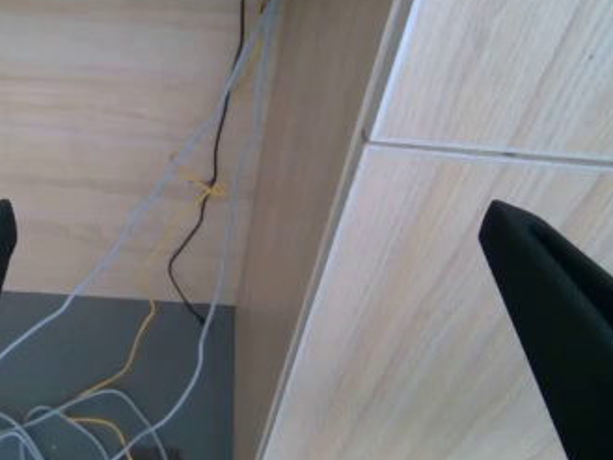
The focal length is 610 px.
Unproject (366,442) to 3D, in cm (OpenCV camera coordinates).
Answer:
(6.2, 22.9, 68.9)

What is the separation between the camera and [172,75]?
2.995 feet

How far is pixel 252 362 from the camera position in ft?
2.86

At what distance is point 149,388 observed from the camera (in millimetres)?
1126

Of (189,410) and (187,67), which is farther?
(189,410)

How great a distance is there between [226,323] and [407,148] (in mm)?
895

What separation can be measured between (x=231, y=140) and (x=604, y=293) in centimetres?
91.1

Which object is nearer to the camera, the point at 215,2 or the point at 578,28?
the point at 578,28

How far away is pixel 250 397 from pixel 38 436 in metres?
0.44

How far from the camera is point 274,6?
2.728 feet

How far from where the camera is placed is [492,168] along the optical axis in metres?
0.42

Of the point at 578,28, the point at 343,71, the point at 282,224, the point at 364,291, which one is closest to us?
the point at 578,28

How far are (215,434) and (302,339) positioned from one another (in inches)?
24.62

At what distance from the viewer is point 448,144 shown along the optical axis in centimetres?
40.1

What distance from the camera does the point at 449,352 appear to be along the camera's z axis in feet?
1.86

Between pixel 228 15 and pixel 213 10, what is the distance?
0.02m

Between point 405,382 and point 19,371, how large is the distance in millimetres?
809

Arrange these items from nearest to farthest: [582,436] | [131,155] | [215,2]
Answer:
1. [582,436]
2. [215,2]
3. [131,155]

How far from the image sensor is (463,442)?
69.0 cm

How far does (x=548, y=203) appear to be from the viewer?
0.44 meters

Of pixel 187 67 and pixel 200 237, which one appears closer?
pixel 187 67

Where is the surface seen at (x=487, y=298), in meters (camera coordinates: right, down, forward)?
(0.137, 0.055, 0.514)

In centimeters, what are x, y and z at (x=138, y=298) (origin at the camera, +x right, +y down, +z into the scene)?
(-34.1, 14.4, 125.3)
